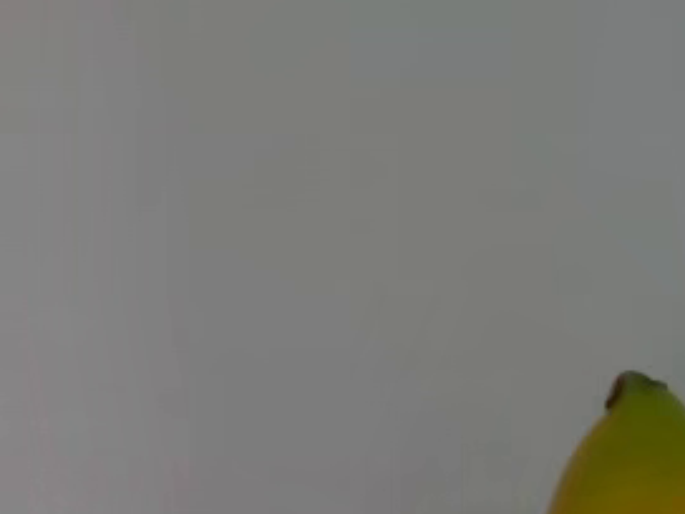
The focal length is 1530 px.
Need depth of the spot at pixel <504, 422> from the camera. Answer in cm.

Around 31 cm.

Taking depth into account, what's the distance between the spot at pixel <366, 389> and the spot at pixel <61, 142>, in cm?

I'd say 9 cm.

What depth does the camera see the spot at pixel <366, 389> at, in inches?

Somewhere near 13 in.

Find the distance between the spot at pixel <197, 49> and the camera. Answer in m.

Somewhere near 0.36 m.

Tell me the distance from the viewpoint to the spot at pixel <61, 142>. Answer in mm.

I'd say 353 mm.

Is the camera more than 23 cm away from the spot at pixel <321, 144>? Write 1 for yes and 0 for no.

1

